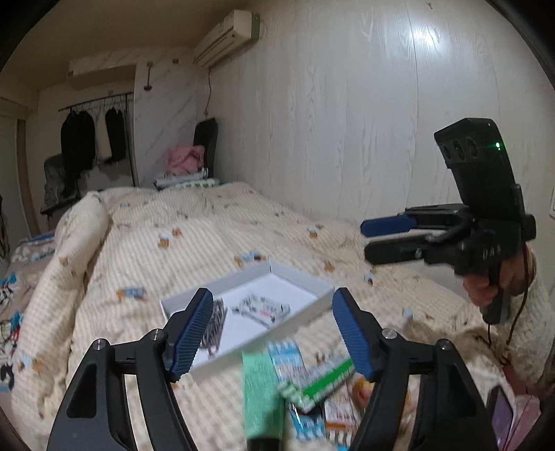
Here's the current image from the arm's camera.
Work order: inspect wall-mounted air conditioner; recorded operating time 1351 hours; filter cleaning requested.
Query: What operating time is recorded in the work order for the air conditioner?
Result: 1351 hours
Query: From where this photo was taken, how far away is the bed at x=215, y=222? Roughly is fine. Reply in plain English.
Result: The estimated depth of the bed at x=215, y=222 from the camera is 591mm.
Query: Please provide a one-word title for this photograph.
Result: Bedroom
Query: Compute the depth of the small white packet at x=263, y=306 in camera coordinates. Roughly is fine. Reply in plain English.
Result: From the viewpoint of this photo, the small white packet at x=263, y=306 is 348mm away.
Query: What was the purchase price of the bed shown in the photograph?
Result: The purchase price of the bed cannot be determined from the photograph.
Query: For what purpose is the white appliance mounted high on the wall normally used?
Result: Cooling room air
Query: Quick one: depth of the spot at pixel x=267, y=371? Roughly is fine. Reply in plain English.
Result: The spot at pixel x=267, y=371 is at a depth of 215mm.
